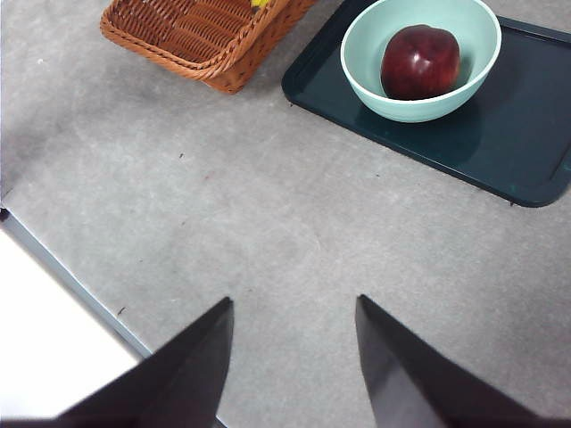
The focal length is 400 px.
(1) In the picture from the camera on the wrist, what's the up/down difference between the dark tray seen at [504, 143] and the gripper's direction line? Reply in plain English.
Solution: About 0.7cm up.
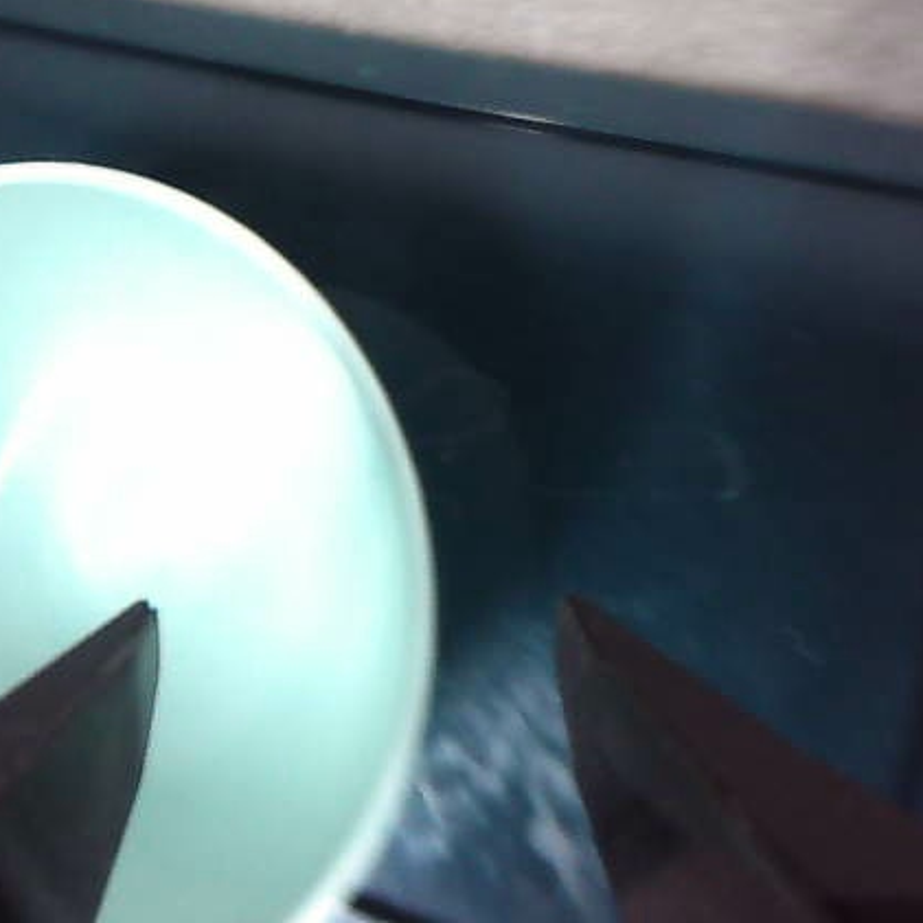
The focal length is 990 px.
(2) In the picture from the camera on the wrist, what's the up/down difference between the dark tray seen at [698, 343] and the gripper's direction line? Reply in plain English.
Solution: About 1.9cm up.
